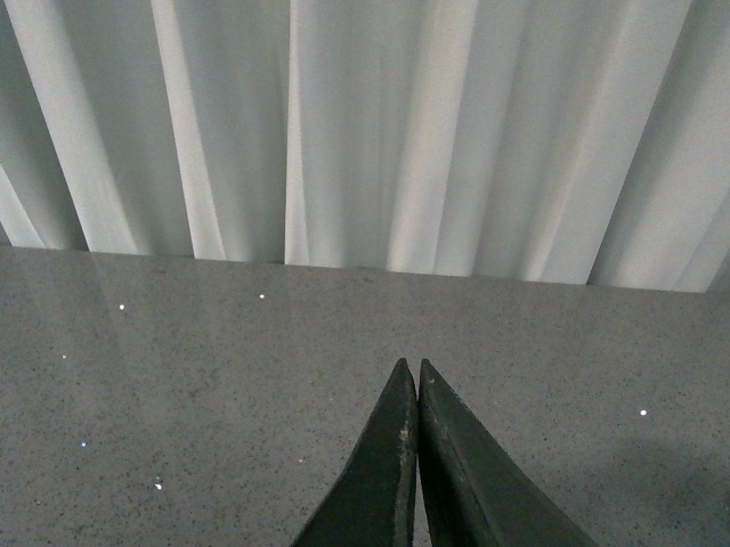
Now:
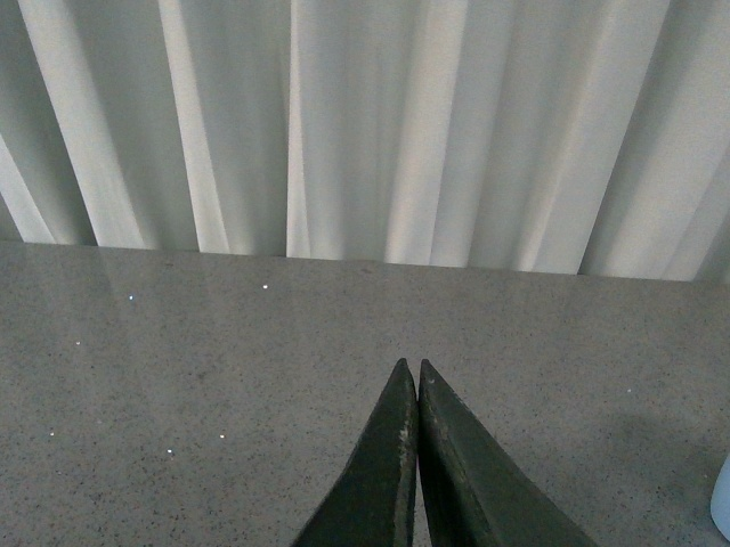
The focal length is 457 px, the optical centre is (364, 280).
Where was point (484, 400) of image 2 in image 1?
[490, 422]
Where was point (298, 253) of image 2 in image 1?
[296, 260]
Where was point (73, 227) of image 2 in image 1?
[63, 231]
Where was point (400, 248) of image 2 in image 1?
[403, 256]
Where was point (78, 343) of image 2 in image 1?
[64, 357]
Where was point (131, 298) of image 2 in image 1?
[122, 307]
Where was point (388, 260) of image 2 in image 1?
[390, 268]
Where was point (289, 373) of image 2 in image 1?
[285, 391]
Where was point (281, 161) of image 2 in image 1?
[279, 165]
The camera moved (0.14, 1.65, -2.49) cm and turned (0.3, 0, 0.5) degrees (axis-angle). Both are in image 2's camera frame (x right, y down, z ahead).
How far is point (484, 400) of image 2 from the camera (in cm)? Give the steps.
Same point in image 1: (490, 422)
Lens distortion: small
Without the rotation = (490, 422) rotated by (-0.3, 0, -0.5) degrees = (491, 424)
Parallax in y = 424 - 400 = 24 px
Pixels from centre = 424 - 280 = 144 px
Depth = (focal length · move down - pixels from centre · move ahead) / parallax = (457 · 1.65 - 144 · (-2.49)) / 24 = (754.05 - (-358.56)) / 24 = 1112.61 / 24 = 46.4 cm
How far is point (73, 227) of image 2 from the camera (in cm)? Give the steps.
Same point in image 1: (63, 231)
Lens distortion: small
Without the rotation = (63, 231) rotated by (-0.3, 0, -0.5) degrees = (63, 236)
Parallax in x = 63 - 73 = -10 px
Pixels from centre = 63 - 364 = -301 px
Depth = (focal length · move right - pixels from centre · move ahead) / parallax = (457 · 0.14 - (-301) · (-2.49)) / (-10) = (63.98 - 749.49) / (-10) = -685.51 / (-10) = 68.6 cm
